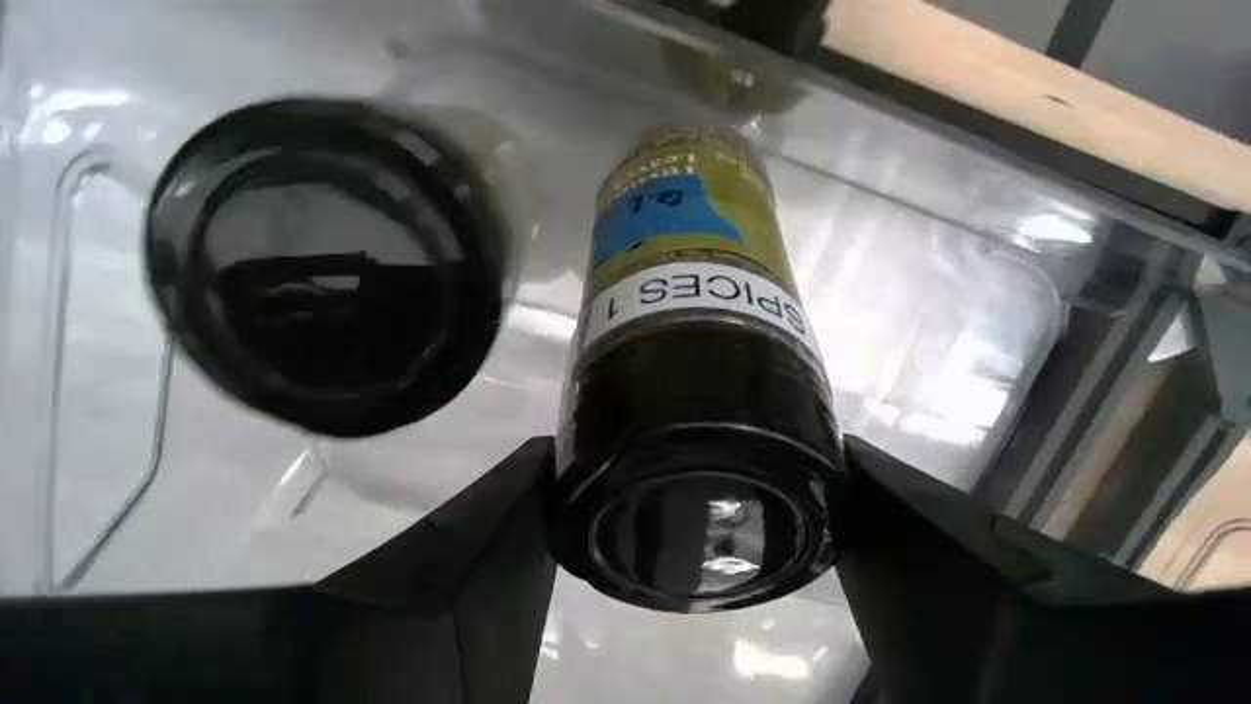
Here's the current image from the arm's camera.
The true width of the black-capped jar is 3.9 centimeters.
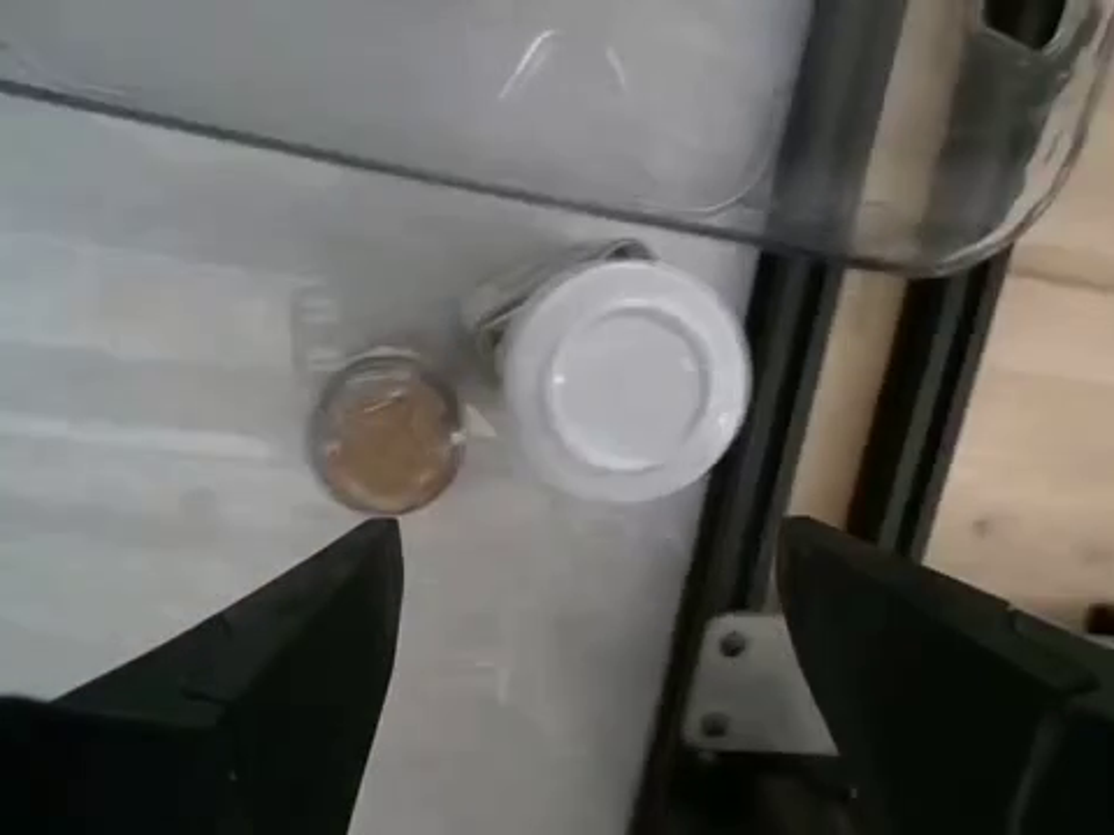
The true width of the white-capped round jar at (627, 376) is 4.6 centimeters.
